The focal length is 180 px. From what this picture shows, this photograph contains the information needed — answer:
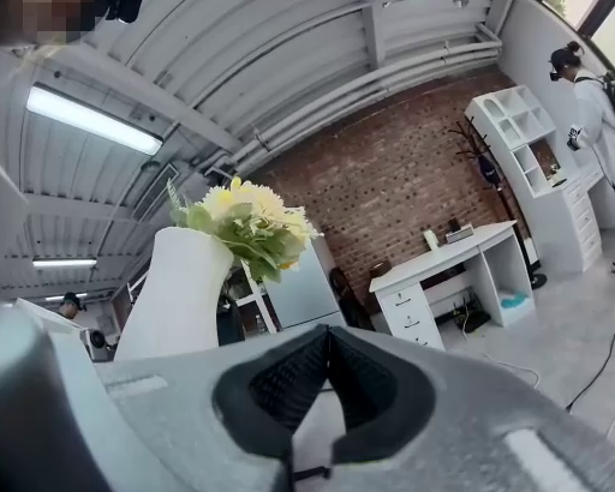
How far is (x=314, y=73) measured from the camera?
155.5 cm

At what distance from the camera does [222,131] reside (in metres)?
1.89

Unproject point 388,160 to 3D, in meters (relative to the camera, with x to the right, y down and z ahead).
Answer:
(0.881, -0.947, 1.750)

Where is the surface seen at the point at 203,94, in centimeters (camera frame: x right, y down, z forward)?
(-101.0, -140.0, 127.9)

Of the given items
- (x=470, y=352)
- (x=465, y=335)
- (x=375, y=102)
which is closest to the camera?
(x=470, y=352)

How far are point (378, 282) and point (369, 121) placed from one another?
1837 millimetres

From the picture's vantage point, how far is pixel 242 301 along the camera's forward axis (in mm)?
1604

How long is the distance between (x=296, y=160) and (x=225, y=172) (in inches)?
36.59

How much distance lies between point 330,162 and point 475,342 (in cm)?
226.6

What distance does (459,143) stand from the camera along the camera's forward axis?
1.45 m

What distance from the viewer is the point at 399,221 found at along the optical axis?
5.692ft

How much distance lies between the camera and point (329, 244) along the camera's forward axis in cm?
200.1

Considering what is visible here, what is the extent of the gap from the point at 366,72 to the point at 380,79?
0.39 m

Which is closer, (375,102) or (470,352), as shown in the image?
(470,352)

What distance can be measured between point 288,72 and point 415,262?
2335 mm

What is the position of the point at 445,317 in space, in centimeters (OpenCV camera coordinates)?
(140.4, 76.2, 151.3)

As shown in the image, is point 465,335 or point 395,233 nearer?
point 465,335

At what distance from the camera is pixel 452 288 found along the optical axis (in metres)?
1.42

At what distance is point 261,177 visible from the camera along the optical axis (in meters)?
2.32

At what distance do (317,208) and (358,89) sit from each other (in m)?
1.45

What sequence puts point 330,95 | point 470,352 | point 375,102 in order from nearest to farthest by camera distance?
point 470,352 < point 330,95 < point 375,102

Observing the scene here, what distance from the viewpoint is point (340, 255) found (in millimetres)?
1960

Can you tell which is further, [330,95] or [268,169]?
[268,169]
